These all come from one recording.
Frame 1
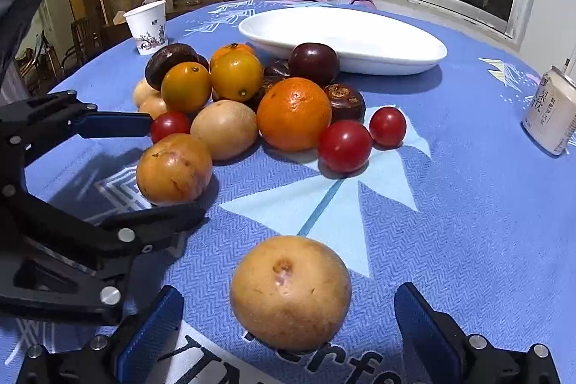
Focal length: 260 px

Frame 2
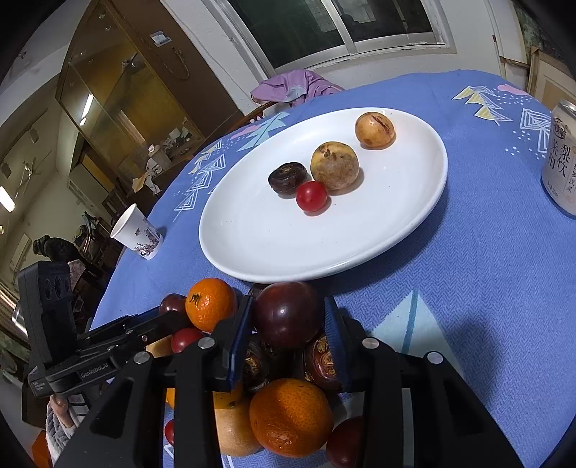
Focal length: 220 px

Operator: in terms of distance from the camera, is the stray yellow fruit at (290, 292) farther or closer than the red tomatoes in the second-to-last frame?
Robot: closer
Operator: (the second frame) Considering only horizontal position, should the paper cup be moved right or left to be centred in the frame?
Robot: right
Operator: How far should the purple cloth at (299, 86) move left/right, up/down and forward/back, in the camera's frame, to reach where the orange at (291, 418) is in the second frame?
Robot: 4.2 cm left; 79.0 cm down; 72.6 cm back
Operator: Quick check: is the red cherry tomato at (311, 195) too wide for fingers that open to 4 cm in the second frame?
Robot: no
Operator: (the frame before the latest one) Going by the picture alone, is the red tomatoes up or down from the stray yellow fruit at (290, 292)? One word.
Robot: up
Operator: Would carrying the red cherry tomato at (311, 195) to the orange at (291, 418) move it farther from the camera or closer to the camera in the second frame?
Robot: closer
